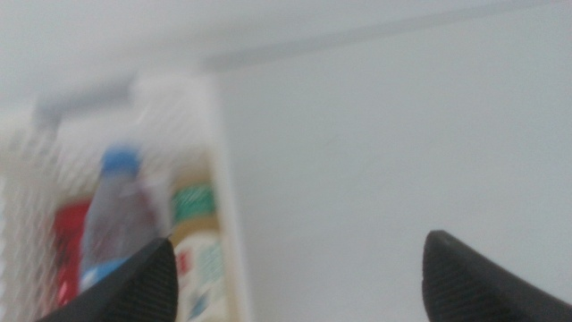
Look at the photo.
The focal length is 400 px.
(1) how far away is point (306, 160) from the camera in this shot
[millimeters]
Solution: Point (306, 160) has a depth from the camera of 432 mm.
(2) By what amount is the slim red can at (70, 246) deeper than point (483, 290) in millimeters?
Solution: The extra depth of the slim red can at (70, 246) over point (483, 290) is 297 mm.
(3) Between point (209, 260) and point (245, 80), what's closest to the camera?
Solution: Point (209, 260) and point (245, 80) differ in depth, and the closer of them is point (209, 260).
